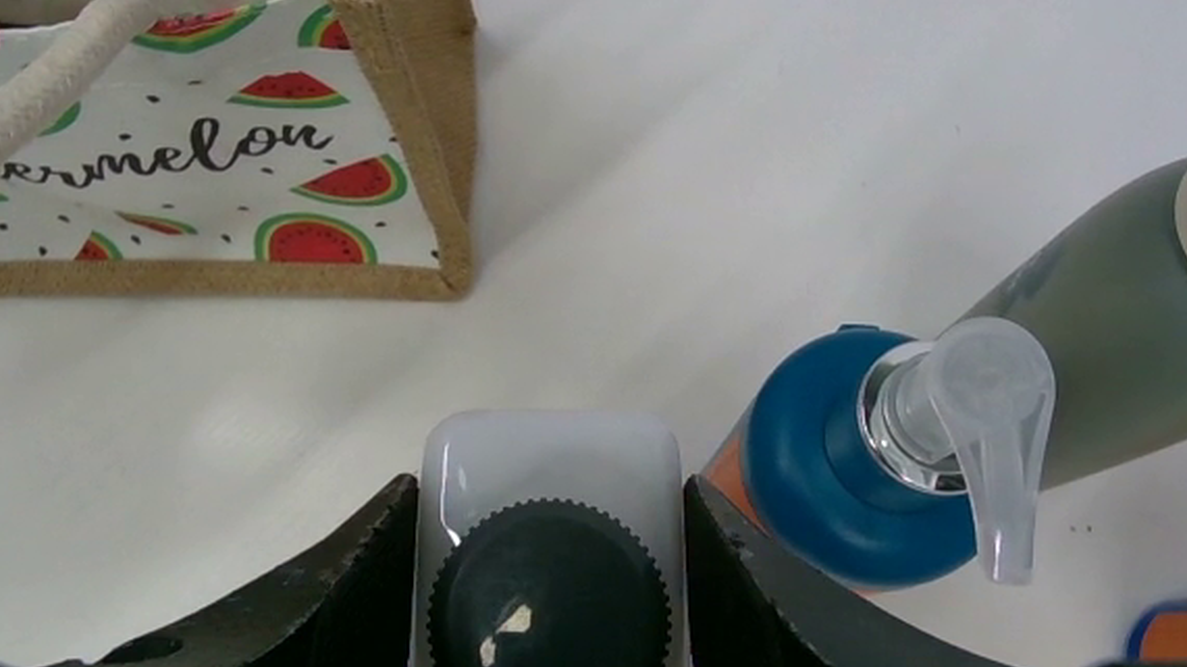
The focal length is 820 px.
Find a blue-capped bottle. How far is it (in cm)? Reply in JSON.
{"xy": [886, 451], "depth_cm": 14.3}
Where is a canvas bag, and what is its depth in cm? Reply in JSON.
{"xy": [377, 123], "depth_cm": 23.5}
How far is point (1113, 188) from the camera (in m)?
0.346
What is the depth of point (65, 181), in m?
0.252
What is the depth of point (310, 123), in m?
0.234
